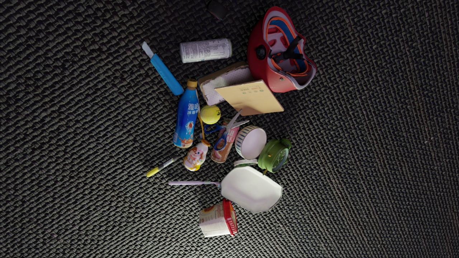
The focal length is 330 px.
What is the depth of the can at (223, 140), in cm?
110.4
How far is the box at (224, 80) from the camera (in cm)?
101.5
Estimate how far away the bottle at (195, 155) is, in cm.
110.0
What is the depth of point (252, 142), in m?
1.08
